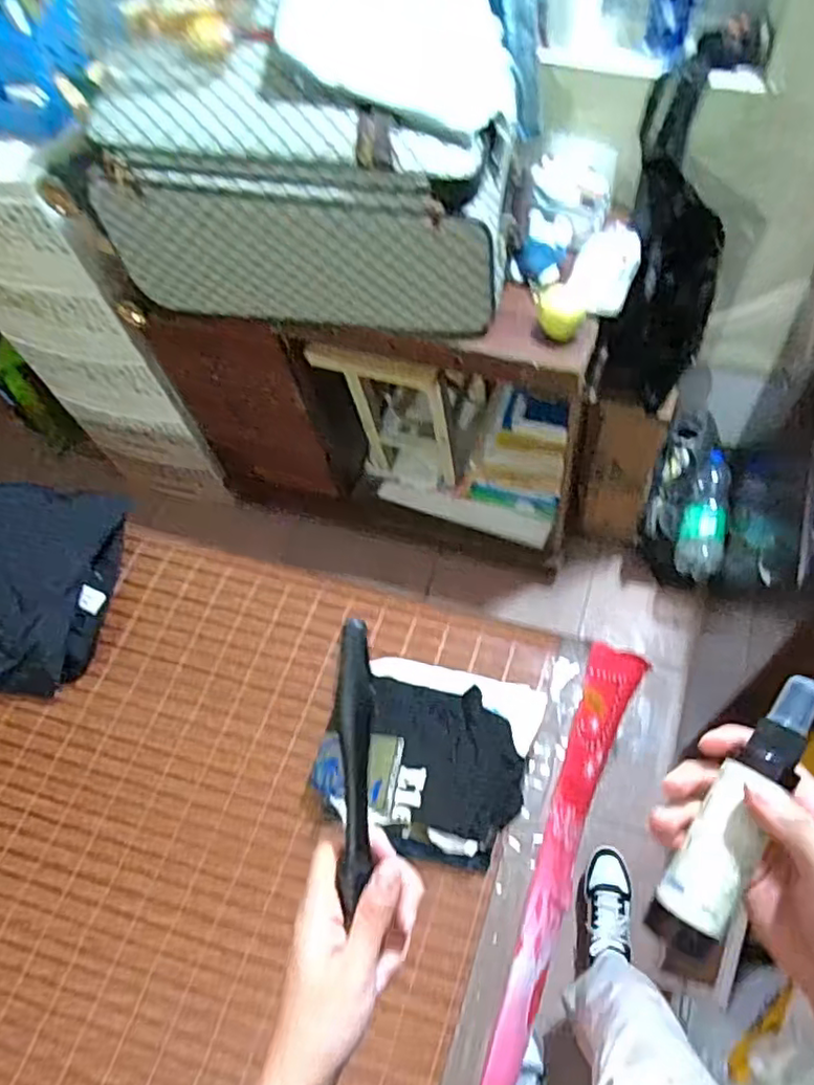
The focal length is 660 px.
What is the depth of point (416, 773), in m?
0.97
